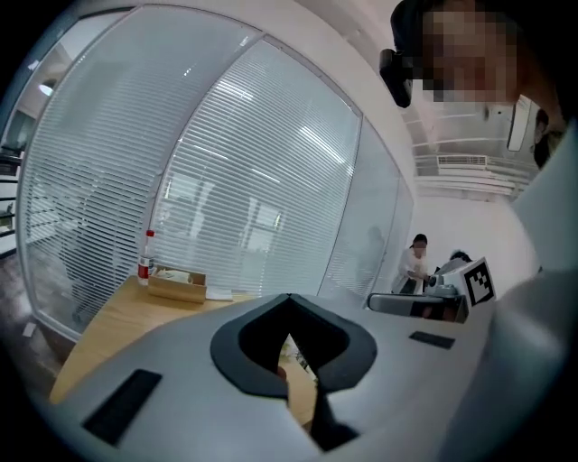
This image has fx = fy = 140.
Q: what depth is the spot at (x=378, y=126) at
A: 114.8 cm
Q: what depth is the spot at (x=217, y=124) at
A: 49.5 cm
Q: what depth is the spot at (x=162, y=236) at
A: 46.0 cm
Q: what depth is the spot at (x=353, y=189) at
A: 101.9 cm
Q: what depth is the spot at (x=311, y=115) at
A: 73.7 cm
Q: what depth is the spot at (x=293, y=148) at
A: 71.2 cm
